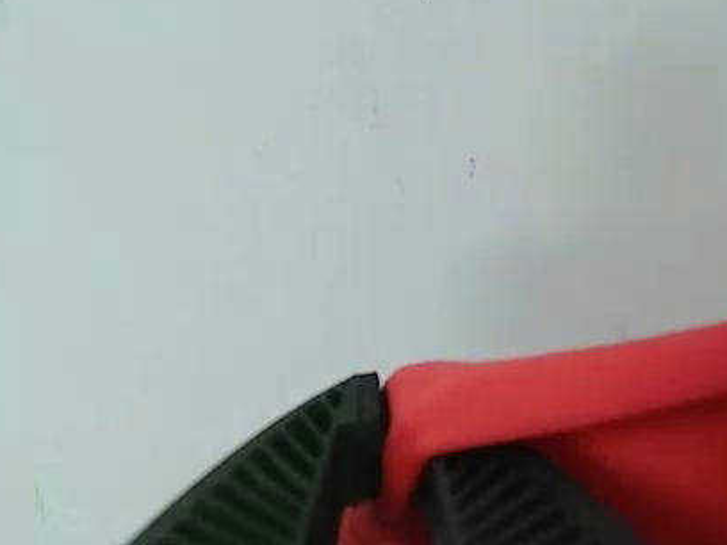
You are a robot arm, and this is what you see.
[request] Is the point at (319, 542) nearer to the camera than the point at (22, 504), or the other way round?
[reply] The point at (319, 542).
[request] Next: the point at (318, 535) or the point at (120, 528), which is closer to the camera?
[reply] The point at (318, 535).
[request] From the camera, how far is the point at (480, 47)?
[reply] 218 millimetres.
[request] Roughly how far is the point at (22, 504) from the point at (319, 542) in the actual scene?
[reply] 247 millimetres.
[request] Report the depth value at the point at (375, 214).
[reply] 246 millimetres.
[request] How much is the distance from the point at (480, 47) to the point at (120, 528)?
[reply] 229 millimetres.
